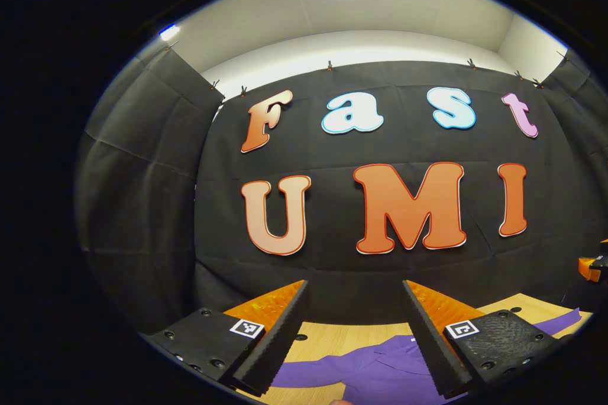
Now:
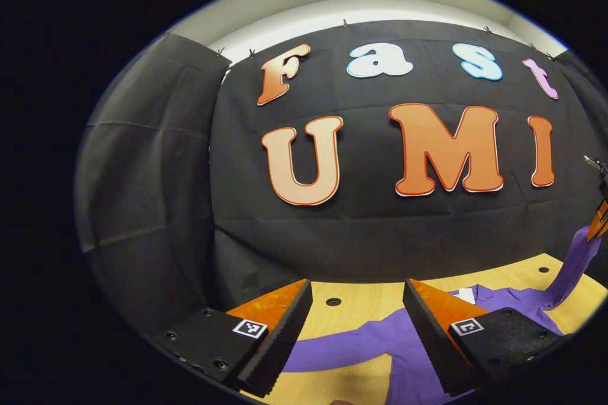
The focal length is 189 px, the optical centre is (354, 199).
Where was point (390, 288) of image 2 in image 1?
[355, 330]
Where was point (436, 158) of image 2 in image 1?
[396, 219]
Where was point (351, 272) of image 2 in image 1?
[317, 316]
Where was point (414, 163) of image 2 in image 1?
[374, 224]
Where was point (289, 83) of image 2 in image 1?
[270, 134]
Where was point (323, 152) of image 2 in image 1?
[293, 209]
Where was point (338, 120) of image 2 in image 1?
[307, 180]
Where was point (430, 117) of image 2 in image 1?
[392, 178]
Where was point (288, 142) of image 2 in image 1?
[264, 196]
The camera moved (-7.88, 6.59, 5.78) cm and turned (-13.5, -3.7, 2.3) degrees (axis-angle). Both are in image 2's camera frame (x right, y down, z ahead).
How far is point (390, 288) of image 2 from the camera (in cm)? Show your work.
Match in image 1: (355, 330)
Lens distortion: too large to triangulate
Depth by eye ≈ 64.3 cm
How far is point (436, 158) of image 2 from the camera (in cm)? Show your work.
Match in image 1: (396, 219)
Lens distortion: too large to triangulate
Depth by eye ≈ 53.8 cm
